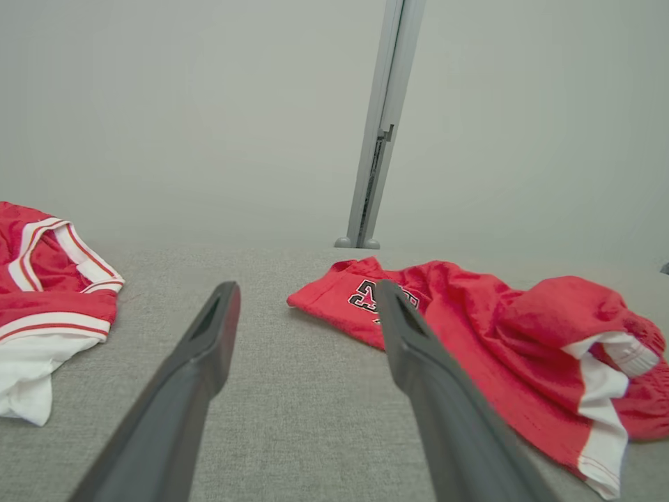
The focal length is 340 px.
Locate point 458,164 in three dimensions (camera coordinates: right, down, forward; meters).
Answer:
(0.287, -0.200, 0.814)

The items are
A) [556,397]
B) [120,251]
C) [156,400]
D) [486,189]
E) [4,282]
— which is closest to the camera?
[156,400]

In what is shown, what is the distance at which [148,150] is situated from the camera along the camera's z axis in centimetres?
68.5

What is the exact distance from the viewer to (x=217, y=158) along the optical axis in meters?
0.718

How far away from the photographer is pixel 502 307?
11.71 inches

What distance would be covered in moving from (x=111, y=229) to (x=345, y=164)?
1.791ft

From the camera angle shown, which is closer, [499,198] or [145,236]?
[145,236]

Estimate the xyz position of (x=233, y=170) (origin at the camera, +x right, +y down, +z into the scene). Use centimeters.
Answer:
(-21.8, -17.4, 73.4)

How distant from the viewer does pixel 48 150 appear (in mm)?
650

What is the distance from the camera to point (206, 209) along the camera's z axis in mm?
761

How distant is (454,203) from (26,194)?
3.174 ft

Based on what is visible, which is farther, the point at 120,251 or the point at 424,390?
the point at 120,251

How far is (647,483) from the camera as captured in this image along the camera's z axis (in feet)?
0.686

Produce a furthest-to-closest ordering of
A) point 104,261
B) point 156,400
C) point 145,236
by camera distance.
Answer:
point 145,236, point 104,261, point 156,400

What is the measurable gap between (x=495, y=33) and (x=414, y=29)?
0.557 feet

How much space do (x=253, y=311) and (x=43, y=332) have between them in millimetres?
157

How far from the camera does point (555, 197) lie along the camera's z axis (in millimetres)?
898

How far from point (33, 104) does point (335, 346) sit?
0.758 meters

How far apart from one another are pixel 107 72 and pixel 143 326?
588 mm

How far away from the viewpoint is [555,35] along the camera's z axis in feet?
2.363

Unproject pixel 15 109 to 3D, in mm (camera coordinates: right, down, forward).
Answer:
(-612, -274, 608)

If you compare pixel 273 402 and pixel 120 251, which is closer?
pixel 273 402

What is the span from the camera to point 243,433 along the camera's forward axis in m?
0.200
